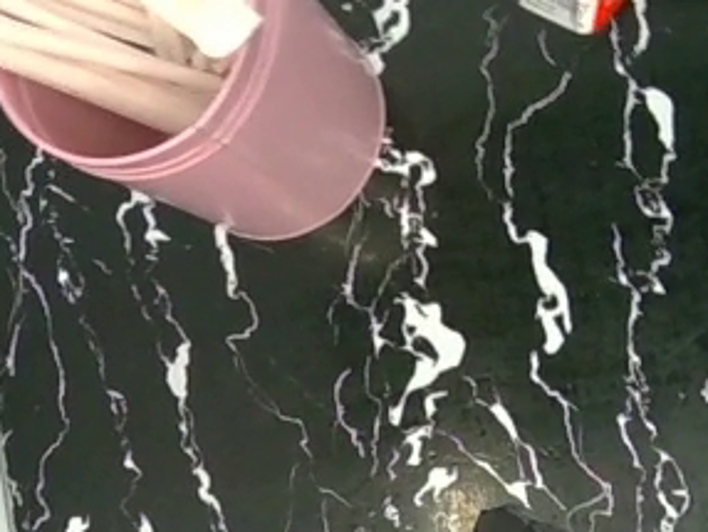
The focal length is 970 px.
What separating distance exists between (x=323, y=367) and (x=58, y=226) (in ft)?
0.541

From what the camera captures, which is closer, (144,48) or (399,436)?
(144,48)

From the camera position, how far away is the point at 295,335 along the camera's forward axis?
0.457 metres

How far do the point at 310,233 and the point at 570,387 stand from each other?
0.136 m

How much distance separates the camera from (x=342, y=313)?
453 millimetres

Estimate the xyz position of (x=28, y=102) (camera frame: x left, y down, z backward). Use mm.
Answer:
(117, -59, -345)

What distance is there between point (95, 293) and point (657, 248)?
266 mm

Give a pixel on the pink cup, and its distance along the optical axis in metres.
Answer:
(261, 139), 0.350 metres

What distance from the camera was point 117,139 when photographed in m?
0.386

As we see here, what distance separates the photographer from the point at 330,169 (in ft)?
1.375

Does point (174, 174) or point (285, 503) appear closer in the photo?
point (174, 174)

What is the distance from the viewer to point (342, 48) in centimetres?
42.0

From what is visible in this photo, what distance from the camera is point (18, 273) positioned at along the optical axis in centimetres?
50.5

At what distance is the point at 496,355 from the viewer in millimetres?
431

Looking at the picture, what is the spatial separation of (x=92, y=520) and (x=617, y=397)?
0.260 m

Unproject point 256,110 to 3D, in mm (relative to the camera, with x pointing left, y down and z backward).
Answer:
(33, -51, -330)

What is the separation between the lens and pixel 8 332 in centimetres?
50.2

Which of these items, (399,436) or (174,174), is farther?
(399,436)
